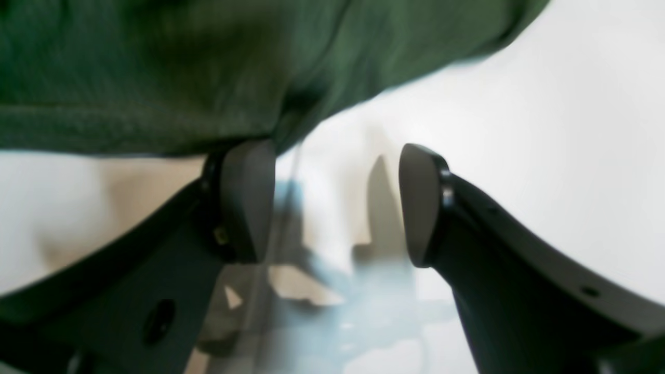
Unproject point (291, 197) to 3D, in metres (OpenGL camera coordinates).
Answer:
(-0.019, -0.005, -0.130)

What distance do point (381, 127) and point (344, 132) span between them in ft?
0.061

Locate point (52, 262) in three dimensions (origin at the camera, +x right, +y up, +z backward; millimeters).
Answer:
(-112, -30, -112)

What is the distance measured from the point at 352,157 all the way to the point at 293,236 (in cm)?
4.6

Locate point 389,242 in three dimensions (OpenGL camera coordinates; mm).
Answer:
(27, -26, -137)

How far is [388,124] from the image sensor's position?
13.8cm

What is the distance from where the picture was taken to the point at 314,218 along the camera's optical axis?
0.431 feet

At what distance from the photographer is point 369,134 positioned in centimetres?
13.7

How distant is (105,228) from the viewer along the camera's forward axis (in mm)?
116

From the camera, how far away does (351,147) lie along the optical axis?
13.5 centimetres

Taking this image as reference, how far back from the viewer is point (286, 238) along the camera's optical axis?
0.424 ft

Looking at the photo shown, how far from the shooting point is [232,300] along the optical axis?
0.125 m

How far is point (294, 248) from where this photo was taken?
13.0 centimetres

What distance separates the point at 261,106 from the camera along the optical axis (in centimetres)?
12.1
